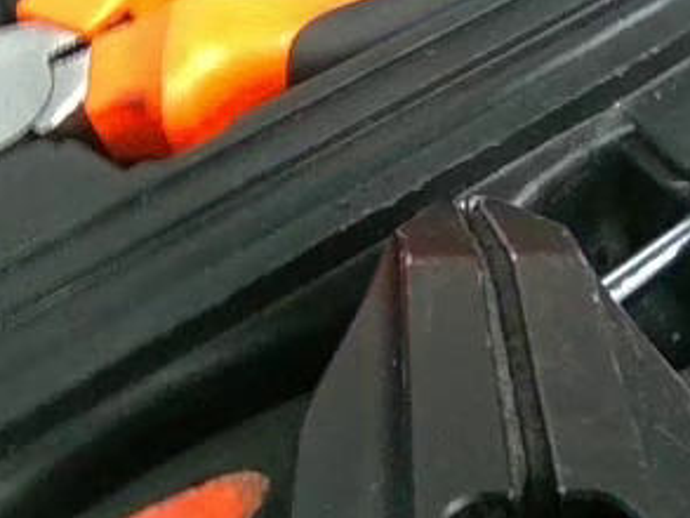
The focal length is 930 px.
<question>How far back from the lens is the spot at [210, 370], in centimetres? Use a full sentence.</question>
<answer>From the lens, the spot at [210, 370] is about 8.8 centimetres away.</answer>
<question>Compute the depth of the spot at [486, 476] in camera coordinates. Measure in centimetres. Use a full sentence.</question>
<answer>The camera sees the spot at [486, 476] at a depth of 5.5 centimetres.</answer>
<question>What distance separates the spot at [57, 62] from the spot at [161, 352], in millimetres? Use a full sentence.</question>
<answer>The spot at [161, 352] lies at a distance from the spot at [57, 62] of about 49 millimetres.</answer>
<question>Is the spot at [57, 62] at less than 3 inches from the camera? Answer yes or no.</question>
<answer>no</answer>
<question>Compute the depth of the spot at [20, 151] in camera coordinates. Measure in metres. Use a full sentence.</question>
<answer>The spot at [20, 151] is at a depth of 0.108 metres.</answer>
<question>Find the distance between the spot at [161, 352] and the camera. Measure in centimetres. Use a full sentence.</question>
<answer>The camera sees the spot at [161, 352] at a depth of 8.4 centimetres.</answer>
